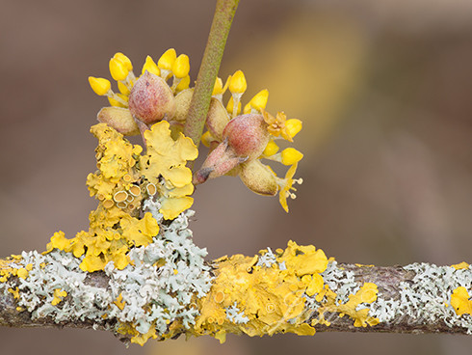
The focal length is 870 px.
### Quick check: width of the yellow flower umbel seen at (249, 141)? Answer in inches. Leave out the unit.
0.6

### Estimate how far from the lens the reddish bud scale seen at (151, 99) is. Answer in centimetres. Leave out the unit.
10.5

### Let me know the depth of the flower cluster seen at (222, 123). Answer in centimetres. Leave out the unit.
10.8

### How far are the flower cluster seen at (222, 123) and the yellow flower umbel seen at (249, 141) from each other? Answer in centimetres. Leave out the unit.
0.5

